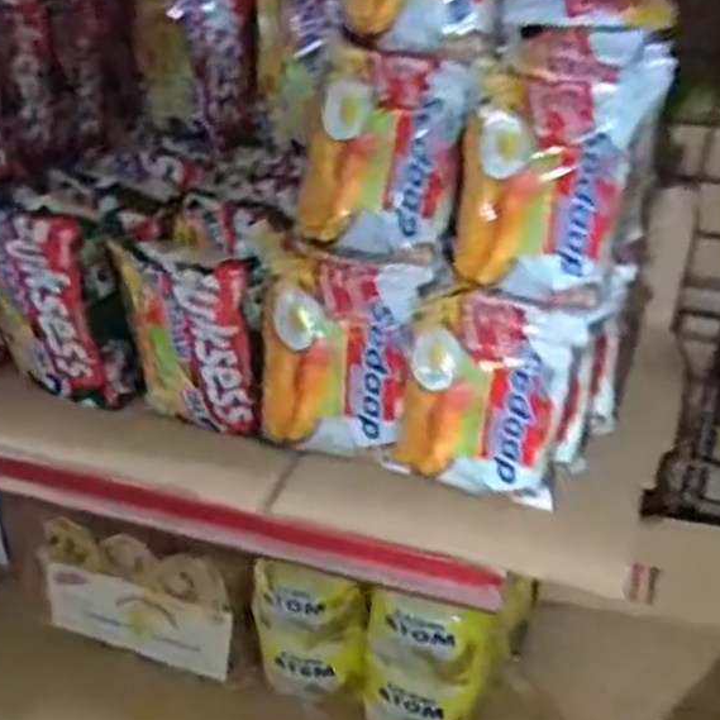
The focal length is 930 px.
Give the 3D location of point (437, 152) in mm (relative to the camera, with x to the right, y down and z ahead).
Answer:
(46, -123, 561)

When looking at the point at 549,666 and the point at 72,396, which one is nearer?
the point at 72,396

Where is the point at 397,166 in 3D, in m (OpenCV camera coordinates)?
(0.023, -0.115, 0.564)

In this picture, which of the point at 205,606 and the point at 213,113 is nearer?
the point at 213,113

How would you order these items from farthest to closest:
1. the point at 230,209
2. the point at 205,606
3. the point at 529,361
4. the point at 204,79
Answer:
the point at 205,606 → the point at 204,79 → the point at 230,209 → the point at 529,361

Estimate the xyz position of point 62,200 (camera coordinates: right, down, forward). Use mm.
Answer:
(-196, -104, 641)

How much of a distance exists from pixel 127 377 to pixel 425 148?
0.836ft

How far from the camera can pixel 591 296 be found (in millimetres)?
546

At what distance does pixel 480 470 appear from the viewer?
21.66 inches

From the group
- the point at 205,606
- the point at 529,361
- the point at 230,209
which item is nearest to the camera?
the point at 529,361

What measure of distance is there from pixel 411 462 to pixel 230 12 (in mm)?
371

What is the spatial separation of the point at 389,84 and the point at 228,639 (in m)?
0.557

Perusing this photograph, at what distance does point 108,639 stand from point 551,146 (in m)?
0.666

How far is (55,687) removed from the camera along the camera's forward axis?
0.929 m

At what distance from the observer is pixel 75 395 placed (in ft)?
2.148

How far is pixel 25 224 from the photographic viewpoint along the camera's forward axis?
0.612 metres

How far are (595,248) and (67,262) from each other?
1.066ft

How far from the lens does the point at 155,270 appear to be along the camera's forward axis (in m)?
0.575

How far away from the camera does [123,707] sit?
3.020 feet

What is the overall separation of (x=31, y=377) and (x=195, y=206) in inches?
6.59

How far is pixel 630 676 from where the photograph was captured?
917 millimetres

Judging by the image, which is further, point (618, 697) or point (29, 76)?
point (618, 697)

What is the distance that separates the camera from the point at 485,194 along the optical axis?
54.9cm
